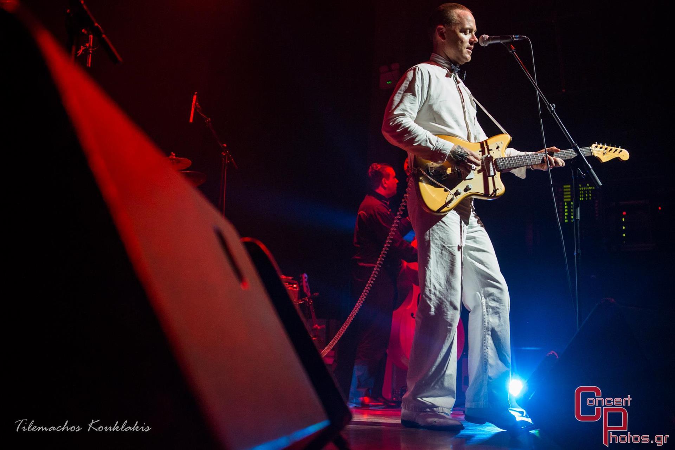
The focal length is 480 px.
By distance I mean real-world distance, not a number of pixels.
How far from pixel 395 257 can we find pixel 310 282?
209 centimetres

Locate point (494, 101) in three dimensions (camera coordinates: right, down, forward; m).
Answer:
(1.75, -1.38, 5.40)

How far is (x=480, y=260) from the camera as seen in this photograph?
2.61m

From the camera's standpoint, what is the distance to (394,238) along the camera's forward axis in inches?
168

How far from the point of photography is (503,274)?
4766 mm

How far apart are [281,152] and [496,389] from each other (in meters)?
4.76

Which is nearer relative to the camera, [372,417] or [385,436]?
[385,436]

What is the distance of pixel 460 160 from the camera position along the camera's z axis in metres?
2.56

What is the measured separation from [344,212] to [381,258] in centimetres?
217

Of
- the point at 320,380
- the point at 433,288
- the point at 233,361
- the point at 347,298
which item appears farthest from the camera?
the point at 347,298

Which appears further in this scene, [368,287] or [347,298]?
[347,298]

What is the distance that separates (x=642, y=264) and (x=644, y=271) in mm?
68

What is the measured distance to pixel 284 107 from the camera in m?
6.59

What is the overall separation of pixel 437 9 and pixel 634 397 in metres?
2.28

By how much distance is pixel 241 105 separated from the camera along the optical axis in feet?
21.5

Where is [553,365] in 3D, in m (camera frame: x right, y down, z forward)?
(0.82, 0.53, 1.84)

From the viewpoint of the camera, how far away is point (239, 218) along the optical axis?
6.52 m

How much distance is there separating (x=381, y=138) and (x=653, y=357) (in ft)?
14.8

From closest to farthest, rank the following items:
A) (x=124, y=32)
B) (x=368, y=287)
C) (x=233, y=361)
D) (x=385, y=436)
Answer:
1. (x=233, y=361)
2. (x=385, y=436)
3. (x=368, y=287)
4. (x=124, y=32)

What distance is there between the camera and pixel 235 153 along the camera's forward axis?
659 cm

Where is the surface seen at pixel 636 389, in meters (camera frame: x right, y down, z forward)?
(1.02, 0.56, 1.66)

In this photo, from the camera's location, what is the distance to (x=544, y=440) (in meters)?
2.08

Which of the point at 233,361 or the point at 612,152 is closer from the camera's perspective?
the point at 233,361
